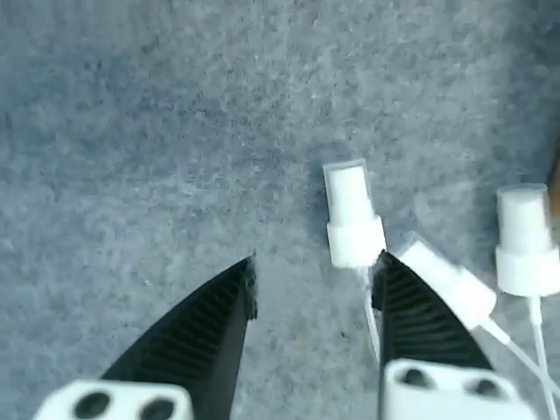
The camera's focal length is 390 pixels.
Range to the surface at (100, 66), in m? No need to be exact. 0.16m.
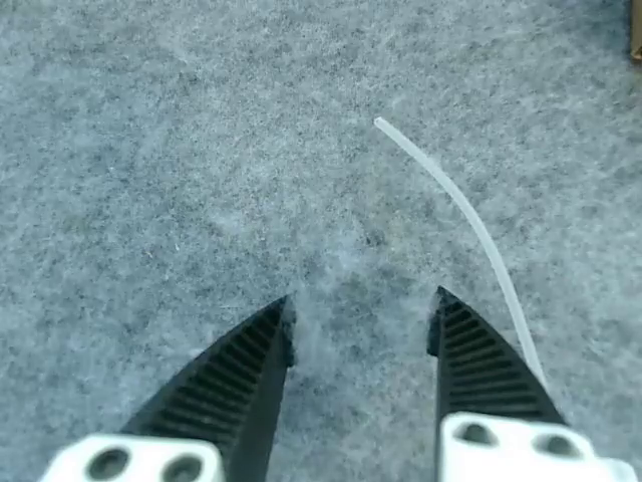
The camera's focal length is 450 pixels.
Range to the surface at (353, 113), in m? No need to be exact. 0.15m.
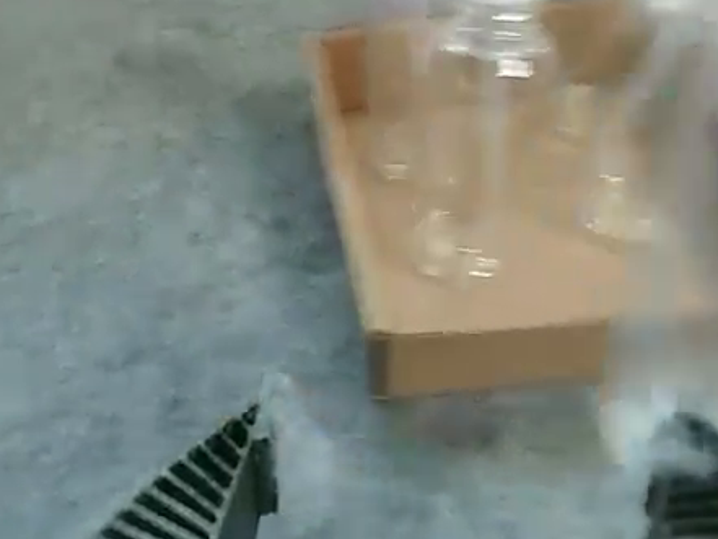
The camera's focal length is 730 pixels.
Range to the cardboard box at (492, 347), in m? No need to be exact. 0.23m.
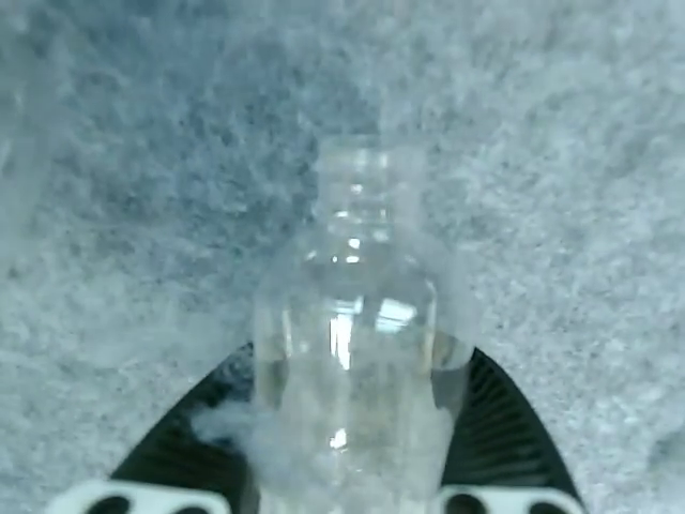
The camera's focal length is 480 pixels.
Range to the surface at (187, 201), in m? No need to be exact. 0.11m.
